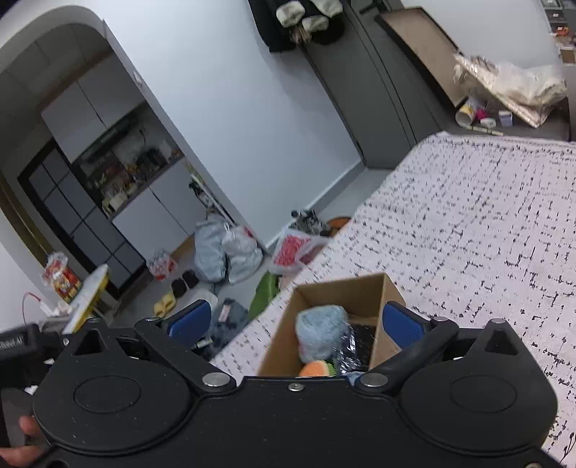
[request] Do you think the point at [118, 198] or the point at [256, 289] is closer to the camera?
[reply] The point at [256, 289].
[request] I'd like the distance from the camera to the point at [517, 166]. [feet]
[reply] Roughly 1.4 ft.
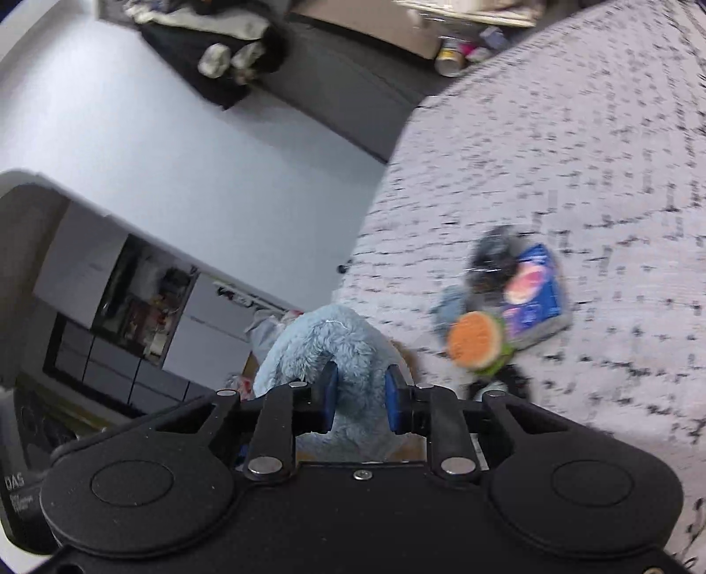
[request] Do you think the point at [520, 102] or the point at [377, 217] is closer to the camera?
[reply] The point at [520, 102].
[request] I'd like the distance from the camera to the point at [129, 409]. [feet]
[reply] Roughly 7.7 ft.
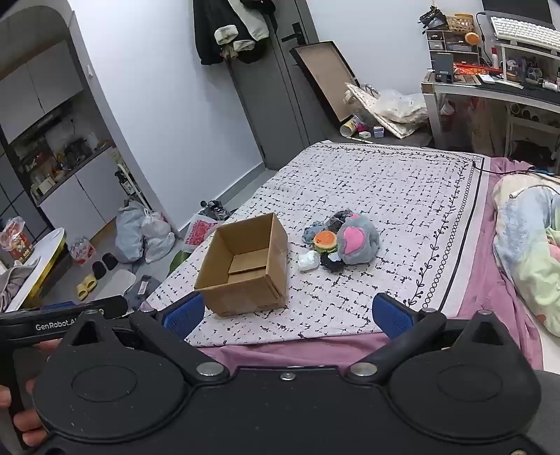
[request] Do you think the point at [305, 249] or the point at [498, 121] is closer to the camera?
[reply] The point at [305, 249].
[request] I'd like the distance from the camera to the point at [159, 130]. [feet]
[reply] Roughly 4.4 ft.
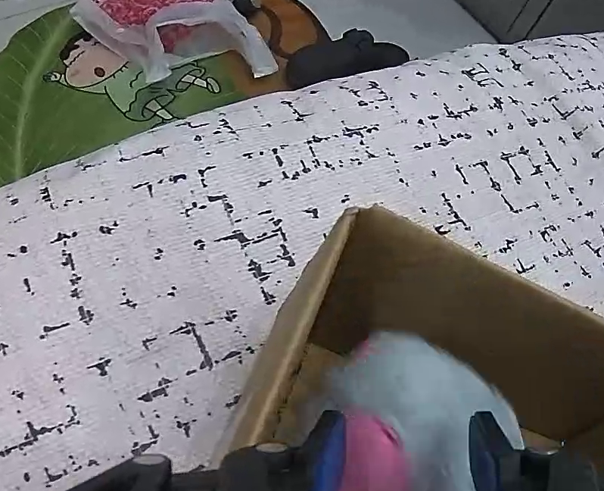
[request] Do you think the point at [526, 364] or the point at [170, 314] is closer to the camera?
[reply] The point at [526, 364].
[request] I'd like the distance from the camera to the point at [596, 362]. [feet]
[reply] Roughly 0.6 ft.
